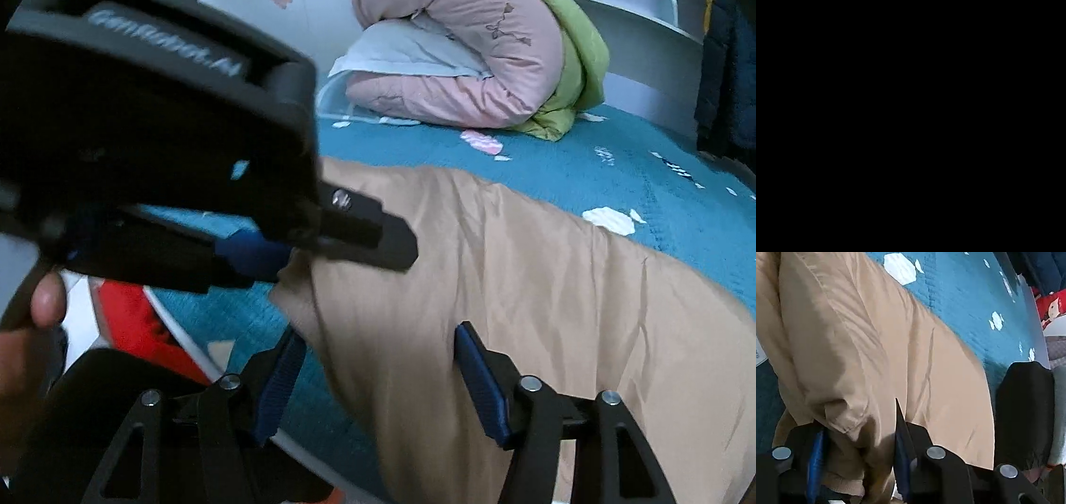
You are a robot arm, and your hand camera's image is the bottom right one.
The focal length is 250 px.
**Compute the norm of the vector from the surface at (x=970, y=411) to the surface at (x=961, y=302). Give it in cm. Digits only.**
34

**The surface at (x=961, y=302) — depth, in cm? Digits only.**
59

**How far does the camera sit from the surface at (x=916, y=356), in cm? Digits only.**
26

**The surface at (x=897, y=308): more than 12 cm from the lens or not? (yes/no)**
Yes.

